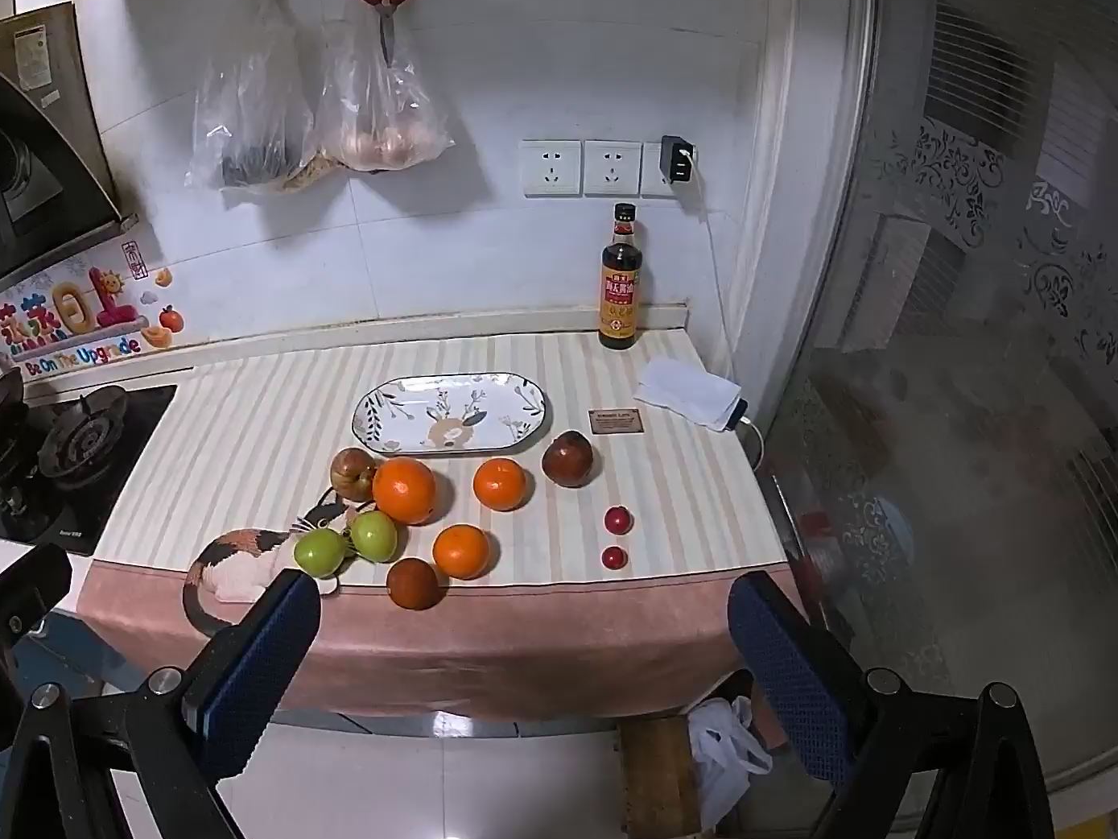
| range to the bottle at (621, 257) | 28.3 inches |
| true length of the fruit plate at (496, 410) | 11.0 inches |
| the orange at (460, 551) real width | 2.5 inches |
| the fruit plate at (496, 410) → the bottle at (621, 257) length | 11.9 inches |
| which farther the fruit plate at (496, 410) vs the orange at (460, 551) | the fruit plate |
